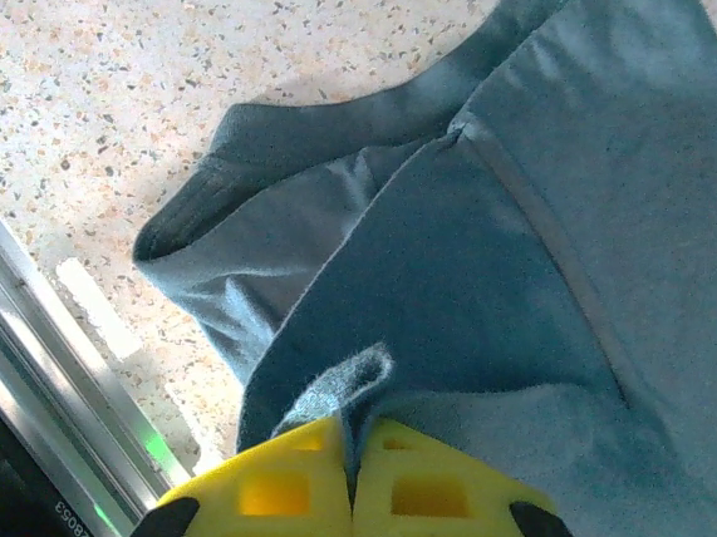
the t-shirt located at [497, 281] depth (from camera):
7 in
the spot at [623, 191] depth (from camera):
8 in
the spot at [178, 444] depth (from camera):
8 in
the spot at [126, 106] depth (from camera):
7 in
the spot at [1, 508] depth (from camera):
7 in
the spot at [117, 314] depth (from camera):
8 in
